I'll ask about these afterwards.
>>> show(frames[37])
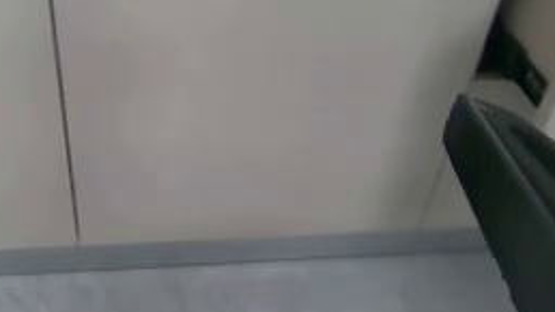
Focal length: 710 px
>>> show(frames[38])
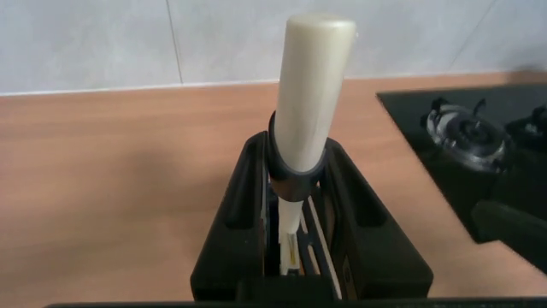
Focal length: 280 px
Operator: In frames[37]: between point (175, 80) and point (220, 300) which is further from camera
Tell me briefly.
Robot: The more distant is point (220, 300).
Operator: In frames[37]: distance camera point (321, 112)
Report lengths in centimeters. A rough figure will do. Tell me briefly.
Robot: Roughly 75 cm from the viewpoint.
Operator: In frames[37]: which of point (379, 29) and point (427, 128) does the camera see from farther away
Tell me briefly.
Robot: My answer is point (427, 128).
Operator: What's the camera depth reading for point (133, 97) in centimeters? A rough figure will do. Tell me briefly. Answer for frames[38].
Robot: 62 cm or so.
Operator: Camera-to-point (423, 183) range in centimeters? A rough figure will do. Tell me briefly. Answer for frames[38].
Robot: Somewhere near 58 cm.
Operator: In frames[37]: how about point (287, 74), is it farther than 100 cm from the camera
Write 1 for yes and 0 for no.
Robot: 0
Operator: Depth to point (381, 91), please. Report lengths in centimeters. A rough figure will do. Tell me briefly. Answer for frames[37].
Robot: About 74 cm.
